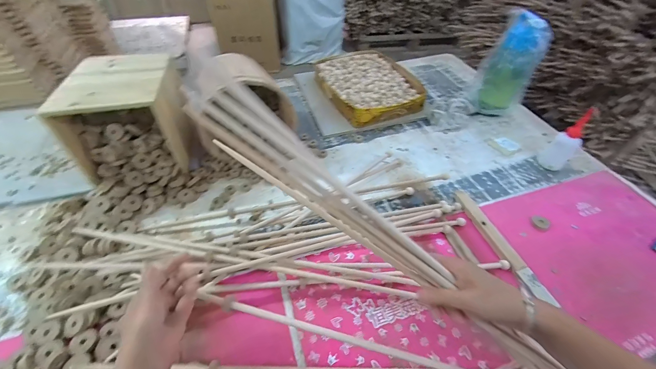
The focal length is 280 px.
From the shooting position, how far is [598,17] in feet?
3.291

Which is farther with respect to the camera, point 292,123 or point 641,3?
point 641,3

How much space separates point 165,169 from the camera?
2.098 feet

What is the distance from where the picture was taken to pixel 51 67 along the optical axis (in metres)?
1.026

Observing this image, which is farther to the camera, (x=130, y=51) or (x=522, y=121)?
(x=130, y=51)

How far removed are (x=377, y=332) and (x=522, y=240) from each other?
37.0 centimetres

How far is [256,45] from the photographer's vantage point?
2097 millimetres

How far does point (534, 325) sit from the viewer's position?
0.313m

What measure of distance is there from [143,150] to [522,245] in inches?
33.45

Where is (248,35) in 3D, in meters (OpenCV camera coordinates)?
(-0.579, -1.084, 2.033)

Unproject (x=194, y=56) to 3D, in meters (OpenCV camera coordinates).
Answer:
(-1.115, -1.066, 2.333)

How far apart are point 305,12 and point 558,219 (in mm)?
2101

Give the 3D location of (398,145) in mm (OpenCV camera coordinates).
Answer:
(203, -112, 805)

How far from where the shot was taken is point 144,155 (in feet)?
2.126

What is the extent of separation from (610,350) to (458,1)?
2.655 meters

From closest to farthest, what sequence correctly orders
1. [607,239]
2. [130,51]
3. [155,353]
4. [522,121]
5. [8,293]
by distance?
[155,353], [8,293], [607,239], [522,121], [130,51]

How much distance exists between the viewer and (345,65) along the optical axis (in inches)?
41.45

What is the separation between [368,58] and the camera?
1060 millimetres

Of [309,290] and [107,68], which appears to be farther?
[107,68]

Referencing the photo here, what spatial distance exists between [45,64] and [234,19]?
4.091 ft

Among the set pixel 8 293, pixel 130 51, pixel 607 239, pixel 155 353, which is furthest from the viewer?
pixel 130 51

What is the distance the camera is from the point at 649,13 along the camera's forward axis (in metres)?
0.942

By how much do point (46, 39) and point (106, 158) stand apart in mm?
819
